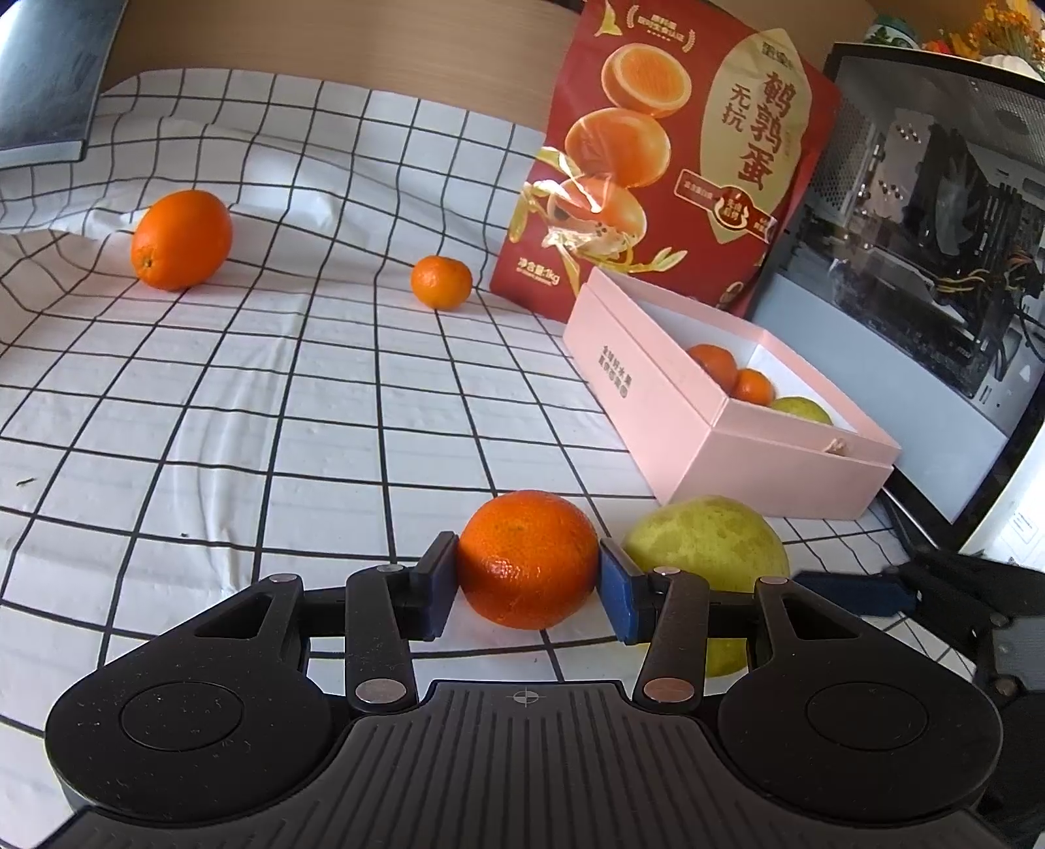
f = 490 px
Mirror this picture across its horizontal midline: is the pink box at column 694, row 440 now left or right of centre? -> right
Should a planner that only sees the left half of the picture be able to grasp the pink box at column 694, row 440? -> no
Suppose the planner flips the frame vertically. Which side, left or right, holds the bag at column 691, row 125? -> right
